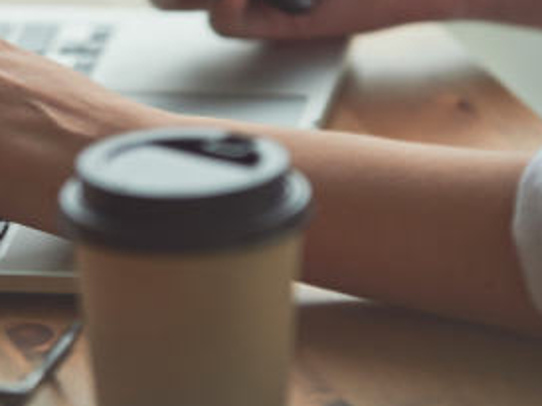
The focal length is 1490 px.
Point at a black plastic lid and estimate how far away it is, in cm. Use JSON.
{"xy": [182, 191], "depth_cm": 50.0}
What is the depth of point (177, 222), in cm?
49.9
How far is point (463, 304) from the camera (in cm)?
68.8
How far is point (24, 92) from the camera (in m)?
0.75
